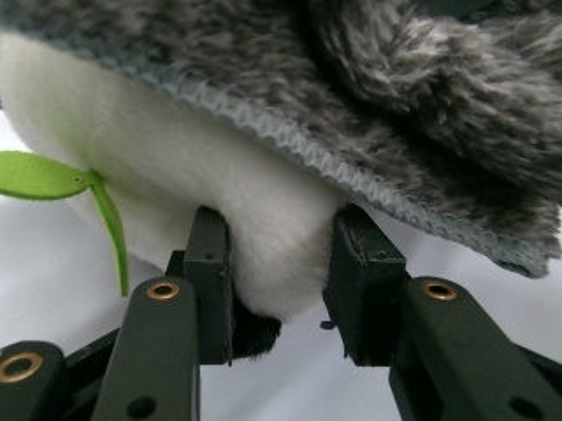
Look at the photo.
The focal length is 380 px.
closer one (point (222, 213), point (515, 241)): point (222, 213)
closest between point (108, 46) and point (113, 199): point (108, 46)
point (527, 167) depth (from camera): 9.8 cm
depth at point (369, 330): 7.8 cm
